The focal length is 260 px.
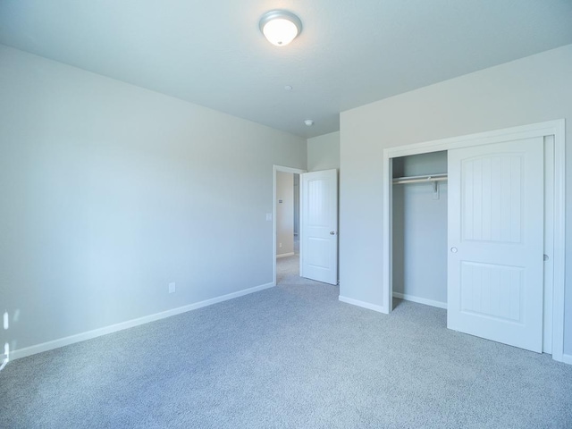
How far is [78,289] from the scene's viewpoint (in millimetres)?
2650

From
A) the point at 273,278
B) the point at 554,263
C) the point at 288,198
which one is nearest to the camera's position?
the point at 554,263

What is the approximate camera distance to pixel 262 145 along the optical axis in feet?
14.5

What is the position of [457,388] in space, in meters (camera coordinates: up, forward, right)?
(-1.32, 1.97, 1.30)

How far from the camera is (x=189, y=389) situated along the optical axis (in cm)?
197

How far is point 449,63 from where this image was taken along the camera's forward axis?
251 cm

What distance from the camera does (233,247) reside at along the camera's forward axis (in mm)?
4023

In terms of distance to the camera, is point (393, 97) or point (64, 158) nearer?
point (64, 158)

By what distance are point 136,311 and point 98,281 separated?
56 centimetres

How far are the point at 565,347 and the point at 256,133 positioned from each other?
438 centimetres

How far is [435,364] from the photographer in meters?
2.27

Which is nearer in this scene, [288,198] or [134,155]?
[134,155]

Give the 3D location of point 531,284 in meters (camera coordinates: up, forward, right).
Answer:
(-0.66, 2.44, 2.31)

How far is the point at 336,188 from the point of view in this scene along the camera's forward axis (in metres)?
4.62

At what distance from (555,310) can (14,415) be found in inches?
168

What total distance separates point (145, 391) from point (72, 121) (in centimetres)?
263

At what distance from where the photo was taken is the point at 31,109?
7.95 feet

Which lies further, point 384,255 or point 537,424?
point 384,255

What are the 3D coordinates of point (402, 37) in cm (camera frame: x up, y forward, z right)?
(147, 215, 97)

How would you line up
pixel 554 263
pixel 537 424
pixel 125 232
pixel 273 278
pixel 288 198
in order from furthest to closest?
pixel 288 198 → pixel 273 278 → pixel 125 232 → pixel 554 263 → pixel 537 424

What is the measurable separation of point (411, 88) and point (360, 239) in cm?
197

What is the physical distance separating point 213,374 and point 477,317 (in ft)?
8.88

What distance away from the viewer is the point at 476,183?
2.72 meters
